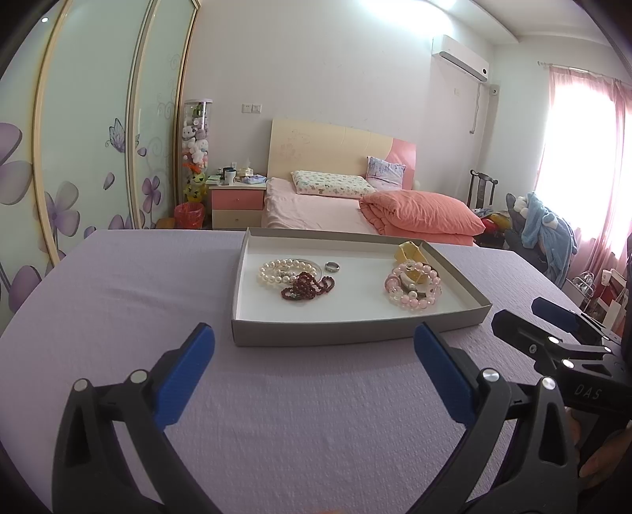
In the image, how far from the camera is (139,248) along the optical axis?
0.331 metres

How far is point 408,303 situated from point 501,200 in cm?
292.4

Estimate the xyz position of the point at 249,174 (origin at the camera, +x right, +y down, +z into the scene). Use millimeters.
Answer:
(-564, -720, 1944)

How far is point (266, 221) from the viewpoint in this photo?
5.101 ft

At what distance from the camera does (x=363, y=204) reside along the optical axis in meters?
1.640

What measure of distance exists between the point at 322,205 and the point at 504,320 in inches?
61.76

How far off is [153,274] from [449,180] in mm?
3133

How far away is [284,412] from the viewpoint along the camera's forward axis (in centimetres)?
16.2

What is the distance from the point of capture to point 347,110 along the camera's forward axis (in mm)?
1991

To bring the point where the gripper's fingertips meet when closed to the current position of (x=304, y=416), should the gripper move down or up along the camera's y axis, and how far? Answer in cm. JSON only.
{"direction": "down", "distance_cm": 8.9}

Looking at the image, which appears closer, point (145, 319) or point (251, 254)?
point (145, 319)

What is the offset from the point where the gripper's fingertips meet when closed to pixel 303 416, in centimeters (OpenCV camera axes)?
(-0.9, 8.9, 3.1)

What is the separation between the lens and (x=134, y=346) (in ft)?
0.586

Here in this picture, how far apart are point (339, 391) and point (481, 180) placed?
9.389 feet

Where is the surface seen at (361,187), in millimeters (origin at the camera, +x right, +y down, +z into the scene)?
(379, -579, 1903)

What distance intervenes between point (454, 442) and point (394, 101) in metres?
2.649

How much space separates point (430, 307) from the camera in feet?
0.999

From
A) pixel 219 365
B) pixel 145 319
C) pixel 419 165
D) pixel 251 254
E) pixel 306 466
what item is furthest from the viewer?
pixel 419 165

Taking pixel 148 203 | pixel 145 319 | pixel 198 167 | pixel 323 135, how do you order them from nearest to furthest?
pixel 145 319 < pixel 148 203 < pixel 198 167 < pixel 323 135

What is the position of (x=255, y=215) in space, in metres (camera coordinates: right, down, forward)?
(-0.495, -0.351, 1.949)

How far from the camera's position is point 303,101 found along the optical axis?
1875mm

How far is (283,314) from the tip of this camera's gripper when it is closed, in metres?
0.138

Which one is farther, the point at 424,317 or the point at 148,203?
the point at 148,203

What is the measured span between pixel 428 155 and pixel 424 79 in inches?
35.68

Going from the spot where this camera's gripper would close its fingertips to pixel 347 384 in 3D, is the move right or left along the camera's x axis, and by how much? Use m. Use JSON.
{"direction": "right", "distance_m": 0.028}

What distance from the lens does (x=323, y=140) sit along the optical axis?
203.7 centimetres
